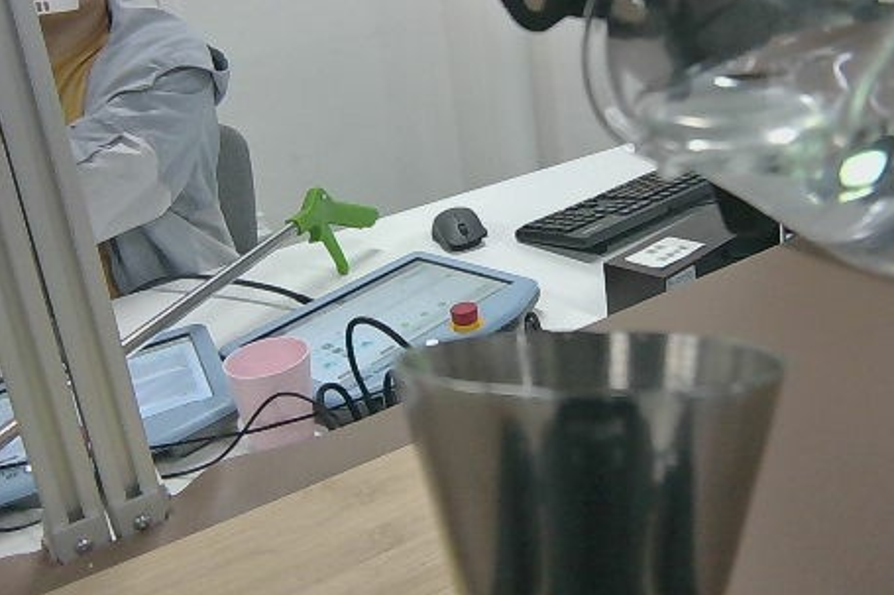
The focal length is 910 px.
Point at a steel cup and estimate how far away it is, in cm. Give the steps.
Position in the image: (590, 493)
Endpoints: (431, 495), (751, 495)
Apparent size = 751 - 431 = 320 px
Physical size ≈ 4.5 cm
Depth = focal length · physical size / apparent size = 910 · 4.5 / 320 = 12.8 cm
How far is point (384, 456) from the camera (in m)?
0.57
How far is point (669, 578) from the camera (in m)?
0.13
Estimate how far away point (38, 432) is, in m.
0.51
